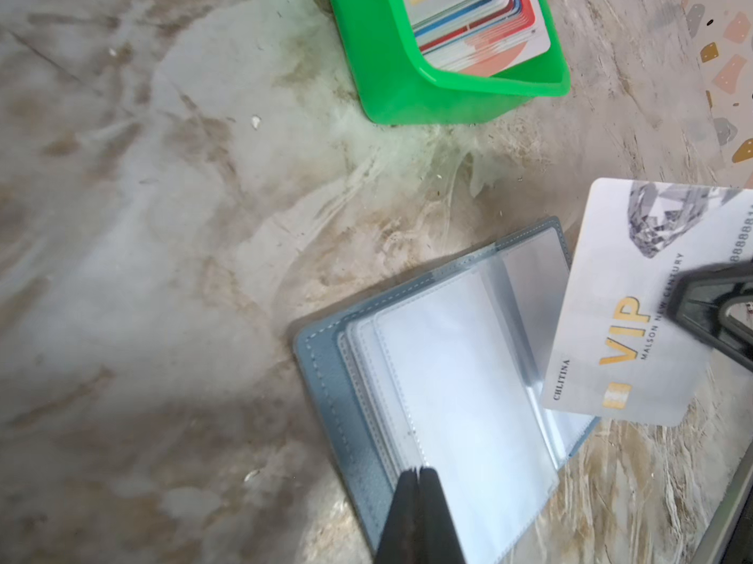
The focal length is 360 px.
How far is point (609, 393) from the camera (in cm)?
14.2
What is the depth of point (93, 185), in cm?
8.8
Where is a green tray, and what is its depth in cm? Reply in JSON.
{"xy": [407, 93], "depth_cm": 11.8}
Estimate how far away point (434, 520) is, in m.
0.075
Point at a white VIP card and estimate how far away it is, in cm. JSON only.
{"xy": [628, 364], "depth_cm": 13.7}
